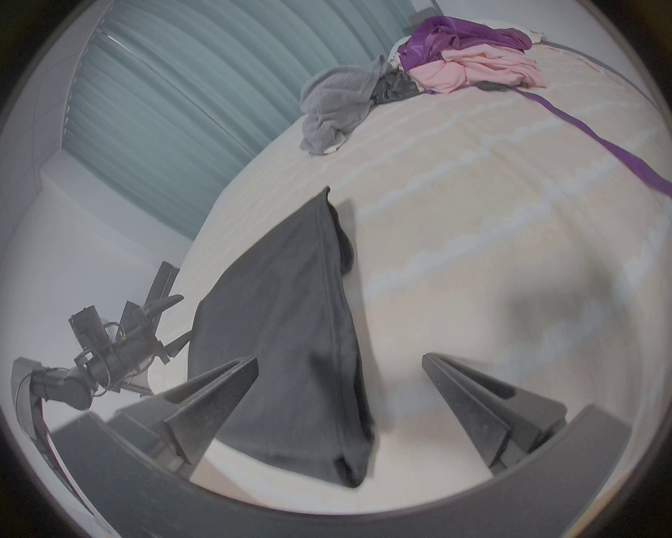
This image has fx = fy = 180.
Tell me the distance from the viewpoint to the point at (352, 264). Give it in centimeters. 14.8 cm
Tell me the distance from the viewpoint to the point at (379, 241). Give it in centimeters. 14.3 cm
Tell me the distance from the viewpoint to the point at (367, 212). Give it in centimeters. 16.6 cm
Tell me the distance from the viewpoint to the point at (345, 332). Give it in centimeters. 11.3 cm
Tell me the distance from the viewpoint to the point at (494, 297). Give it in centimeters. 7.9 cm
